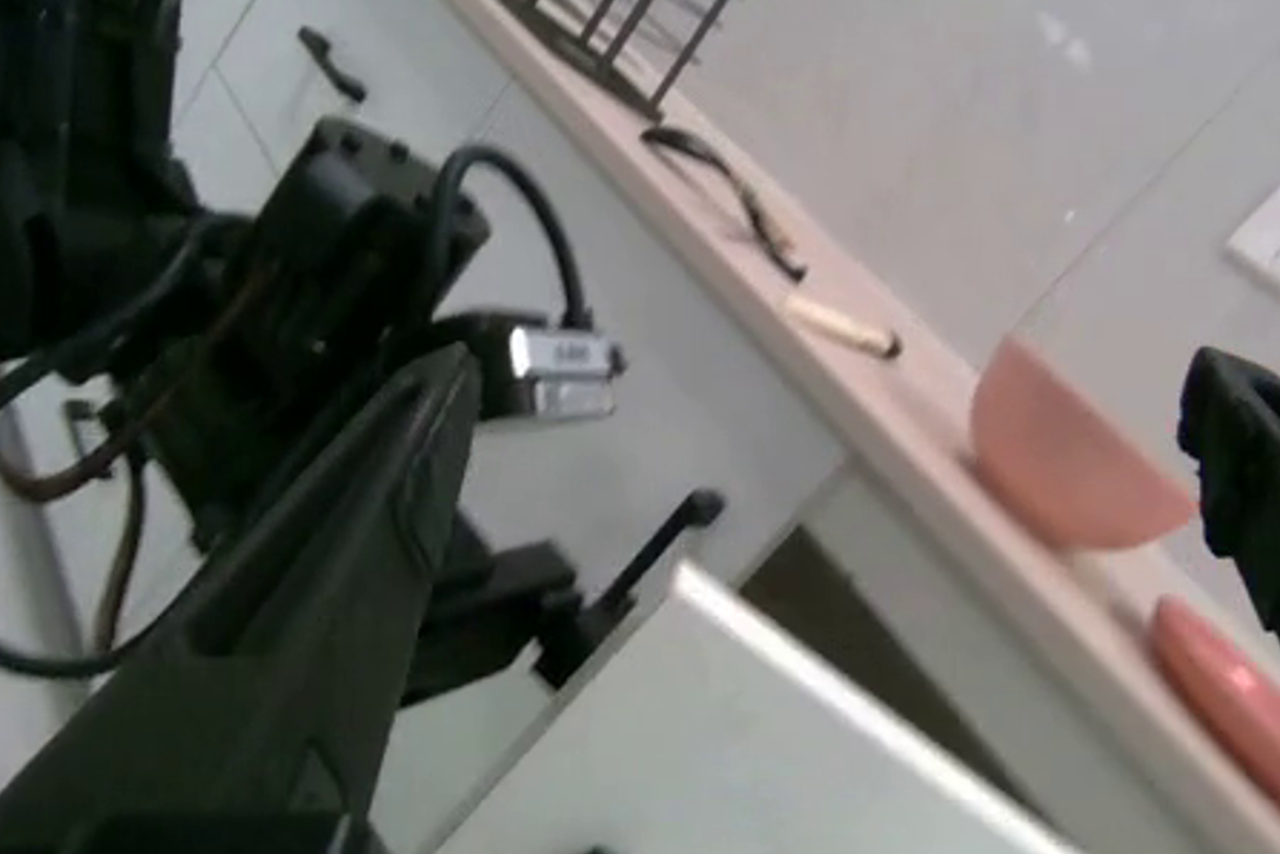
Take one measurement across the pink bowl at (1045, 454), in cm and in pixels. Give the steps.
Real size ≈ 11.8 cm
Edge pixels: (977, 392), (1142, 542)
Size in the image = √((1142 − 977)² + (542 − 392)²) = 223 px
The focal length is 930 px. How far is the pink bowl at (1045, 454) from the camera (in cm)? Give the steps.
Distance = focal length × real size / size in the image = 930 × 11.8 / 223 = 49.2 cm
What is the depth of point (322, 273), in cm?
26.5
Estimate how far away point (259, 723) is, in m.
0.069
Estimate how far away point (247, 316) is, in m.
0.274
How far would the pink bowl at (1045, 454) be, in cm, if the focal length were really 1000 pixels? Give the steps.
Distance = focal length × real size / size in the image = 1000 × 11.8 / 223 = 52.9 cm
